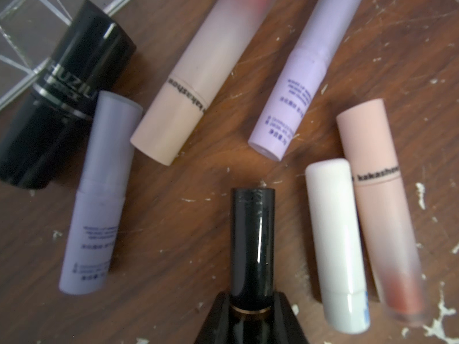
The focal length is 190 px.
Q: Name the side of the lilac lipstick @ [98, 194] where the white lipstick @ [338, 247] is, right or left.
A: right
Q: Scanning the photo from the right edge inward, does the white lipstick @ [338, 247] show up earlier than the lilac lipstick @ [98, 194]?
A: yes
Q: Reading the photo row by row from the top, which of the white lipstick @ [338, 247] or the beige lipstick @ [187, 89] would you reach first?
A: the beige lipstick
Q: Splitting the image down the middle, would the left piece hold less or more of the pink lipstick @ [381, 208] than the right piece?
A: less
Q: For an observer opposite the camera and looking at it, does the pink lipstick @ [381, 208] appear to the left of the beige lipstick @ [187, 89]?
A: yes
Q: In a coordinate system for this image where y increases upward, would the beige lipstick @ [187, 89] get a lower y value than the lilac lipstick @ [98, 194]?
A: no
